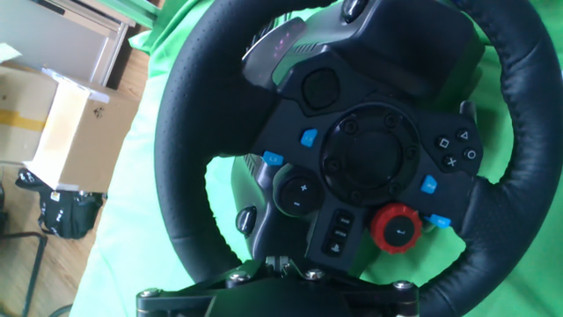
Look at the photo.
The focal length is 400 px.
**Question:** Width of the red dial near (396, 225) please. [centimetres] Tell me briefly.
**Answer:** Around 3.4 centimetres across.

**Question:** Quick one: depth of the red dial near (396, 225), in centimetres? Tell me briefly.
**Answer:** Estimated at 27.2 centimetres.

